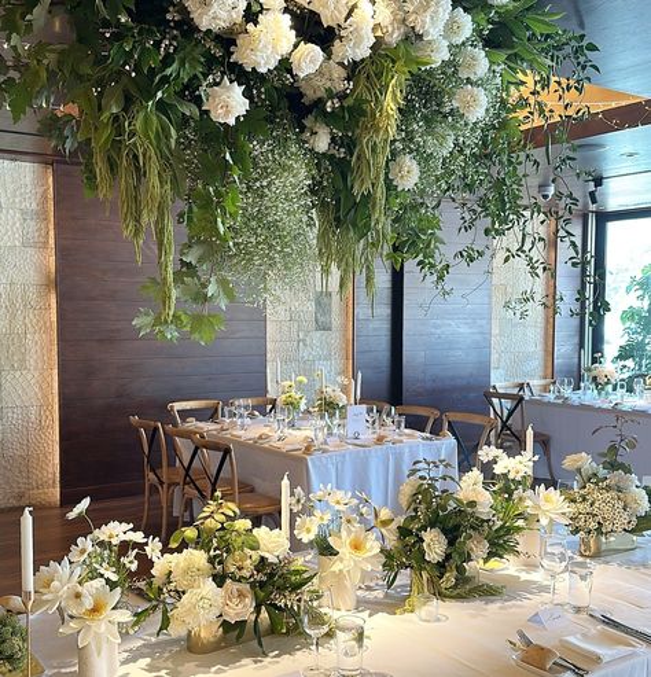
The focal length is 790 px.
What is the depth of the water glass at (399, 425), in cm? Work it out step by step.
Opposite edges: (399, 415), (399, 436)
Physical span ≈ 16.3 cm
Span in pixels = 436 - 415 = 21 px
Distance from the camera = focal length · physical span / span in pixels = 790 · 16.3 / 21 = 613.2 cm
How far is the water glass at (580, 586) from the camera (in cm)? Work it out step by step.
Opposite edges: (580, 559), (580, 613)
Physical span ≈ 15.0 cm
Span in pixels = 613 - 559 = 54 px
Distance from the camera = focal length · physical span / span in pixels = 790 · 15.0 / 54 = 219.4 cm
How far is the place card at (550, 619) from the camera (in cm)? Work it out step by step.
Opposite edges: (527, 620), (568, 616)
Physical span ≈ 10.9 cm
Span in pixels = √((568 - 527)² + (620 - 616)²) = 41 px
Distance from the camera = focal length · physical span / span in pixels = 790 · 10.9 / 41 = 210.0 cm
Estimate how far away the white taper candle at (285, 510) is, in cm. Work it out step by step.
Opposite edges: (286, 473), (286, 536)
Physical span ≈ 17.3 cm
Span in pixels = 536 - 473 = 63 px
Distance from the camera = focal length · physical span / span in pixels = 790 · 17.3 / 63 = 216.9 cm
